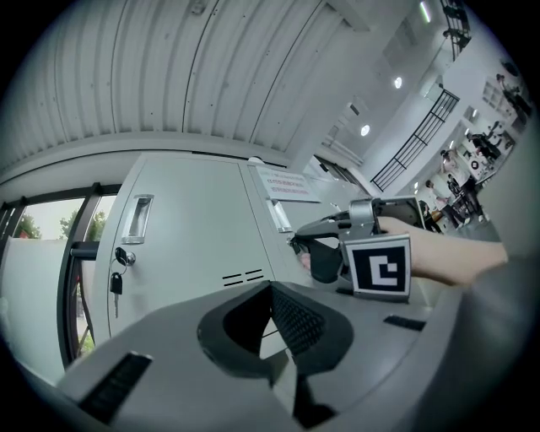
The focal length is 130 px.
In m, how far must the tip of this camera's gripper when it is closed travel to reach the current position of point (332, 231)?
0.107

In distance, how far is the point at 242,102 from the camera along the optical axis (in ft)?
3.201

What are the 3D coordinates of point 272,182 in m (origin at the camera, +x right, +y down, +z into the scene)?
(0.010, -0.107, 0.384)

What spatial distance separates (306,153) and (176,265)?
64.07 inches

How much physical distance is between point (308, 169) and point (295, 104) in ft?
3.399

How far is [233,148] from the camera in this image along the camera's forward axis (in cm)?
118.4

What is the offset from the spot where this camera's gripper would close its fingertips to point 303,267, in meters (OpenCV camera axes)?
(0.065, 0.053, 0.144)

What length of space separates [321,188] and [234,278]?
1.639ft

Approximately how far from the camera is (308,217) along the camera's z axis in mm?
362

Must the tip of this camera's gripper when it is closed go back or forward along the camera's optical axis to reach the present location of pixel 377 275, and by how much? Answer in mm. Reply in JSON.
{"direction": "back", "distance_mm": 30}

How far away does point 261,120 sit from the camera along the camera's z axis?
3.873 feet

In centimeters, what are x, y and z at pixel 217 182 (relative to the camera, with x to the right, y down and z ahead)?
(-12.7, -8.5, 29.4)

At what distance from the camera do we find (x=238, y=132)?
122.8 centimetres

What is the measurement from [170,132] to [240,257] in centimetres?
148.5

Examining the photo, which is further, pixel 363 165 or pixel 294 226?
pixel 363 165

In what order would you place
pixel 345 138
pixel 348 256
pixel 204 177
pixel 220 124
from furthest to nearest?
1. pixel 345 138
2. pixel 220 124
3. pixel 204 177
4. pixel 348 256

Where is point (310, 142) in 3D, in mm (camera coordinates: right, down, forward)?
(466, -856, 1285)

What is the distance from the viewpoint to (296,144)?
1401 millimetres

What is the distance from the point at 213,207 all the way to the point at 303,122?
1.573 metres

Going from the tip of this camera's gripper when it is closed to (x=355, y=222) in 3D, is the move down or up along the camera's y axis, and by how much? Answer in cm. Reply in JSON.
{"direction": "up", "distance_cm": 4.8}

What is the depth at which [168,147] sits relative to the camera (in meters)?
0.903

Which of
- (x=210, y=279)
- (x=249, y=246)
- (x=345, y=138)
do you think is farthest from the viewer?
(x=345, y=138)

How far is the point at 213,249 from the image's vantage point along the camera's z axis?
0.204 meters

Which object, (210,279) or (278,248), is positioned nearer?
(210,279)

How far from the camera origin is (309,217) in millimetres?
364

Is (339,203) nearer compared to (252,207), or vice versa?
(252,207)

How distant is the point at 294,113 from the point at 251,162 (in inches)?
50.86
